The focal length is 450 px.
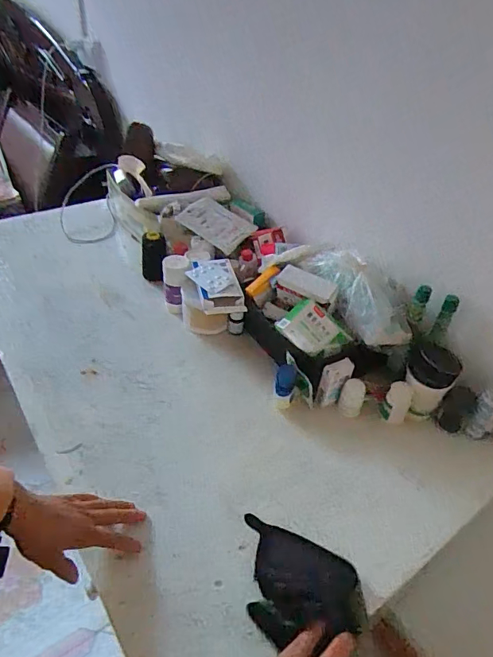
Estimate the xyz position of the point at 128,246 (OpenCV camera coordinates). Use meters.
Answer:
(-0.301, -0.208, 1.140)

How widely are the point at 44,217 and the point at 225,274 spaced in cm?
64.8

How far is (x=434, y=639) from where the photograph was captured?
105.4 cm

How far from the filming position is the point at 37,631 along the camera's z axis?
1.13 metres

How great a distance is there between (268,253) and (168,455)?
0.45 m

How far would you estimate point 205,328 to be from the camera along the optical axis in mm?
869

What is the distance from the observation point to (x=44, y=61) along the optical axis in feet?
5.81

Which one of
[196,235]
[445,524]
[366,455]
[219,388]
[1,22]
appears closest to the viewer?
[445,524]

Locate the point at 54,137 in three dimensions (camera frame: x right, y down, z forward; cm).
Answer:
(-78.3, -78.0, 182.5)

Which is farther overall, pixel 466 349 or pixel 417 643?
pixel 417 643

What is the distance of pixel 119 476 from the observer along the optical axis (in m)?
0.62

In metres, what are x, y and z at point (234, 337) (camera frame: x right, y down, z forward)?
(-0.024, 0.018, 0.862)

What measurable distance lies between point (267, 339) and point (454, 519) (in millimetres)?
402

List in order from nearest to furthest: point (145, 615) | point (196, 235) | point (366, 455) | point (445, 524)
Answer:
point (145, 615) → point (445, 524) → point (366, 455) → point (196, 235)

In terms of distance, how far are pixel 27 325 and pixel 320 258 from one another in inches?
23.11

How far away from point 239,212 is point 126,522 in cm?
69.4

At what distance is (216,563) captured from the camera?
1.776 feet

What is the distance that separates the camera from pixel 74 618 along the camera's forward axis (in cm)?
115.7

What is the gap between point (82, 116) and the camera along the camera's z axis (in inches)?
65.83

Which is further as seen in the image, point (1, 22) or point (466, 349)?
point (1, 22)

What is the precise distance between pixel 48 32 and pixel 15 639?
6.316 ft

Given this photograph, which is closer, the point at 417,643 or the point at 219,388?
the point at 219,388

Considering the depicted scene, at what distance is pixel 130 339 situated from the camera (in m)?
0.86
